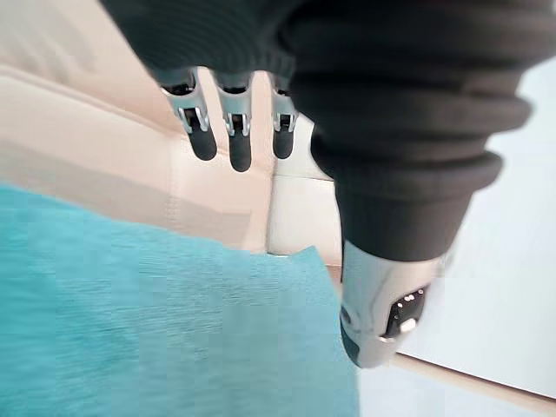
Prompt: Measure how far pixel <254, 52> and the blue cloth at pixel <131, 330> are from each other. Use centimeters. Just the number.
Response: 12.5

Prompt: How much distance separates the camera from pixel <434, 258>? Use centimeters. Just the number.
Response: 6.5

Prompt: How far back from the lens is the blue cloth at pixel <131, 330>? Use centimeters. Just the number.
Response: 12.1

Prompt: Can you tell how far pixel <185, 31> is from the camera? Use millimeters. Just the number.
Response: 64

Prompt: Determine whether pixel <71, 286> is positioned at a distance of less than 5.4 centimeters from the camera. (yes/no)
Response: no

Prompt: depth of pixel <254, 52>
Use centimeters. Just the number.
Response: 6.5

